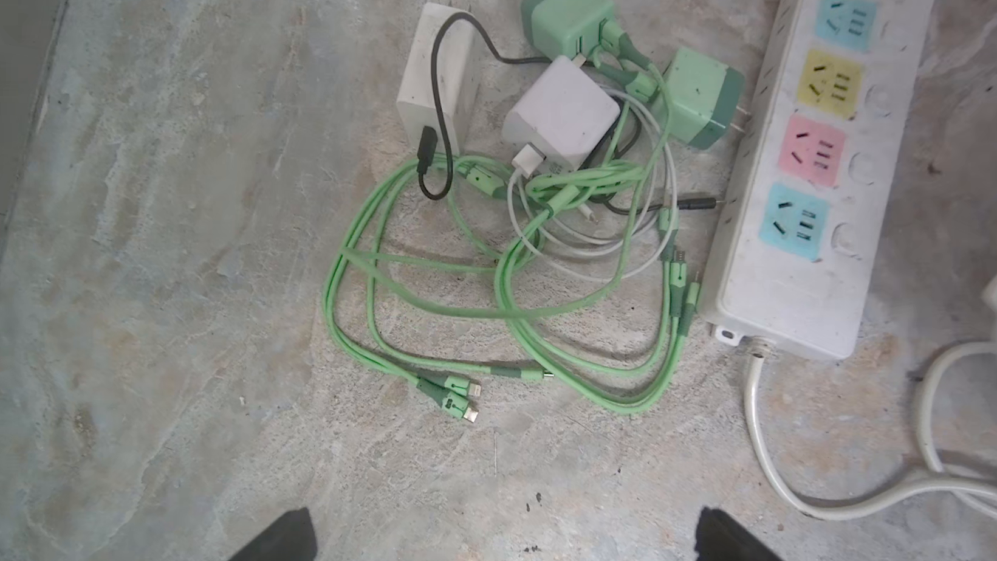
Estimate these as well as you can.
Question: If the robot picked up the long strip, which horizontal direction would it need to carry it to reach the white charger?
Answer: left

Question: moving the gripper 8 cm forward: do the fingertips end up short of the white charger? Yes or no?
Answer: yes

Question: Quick check: if the gripper pushes 8.7 cm straight ahead, do the fingertips go beyond the long strip? Yes or no?
Answer: no

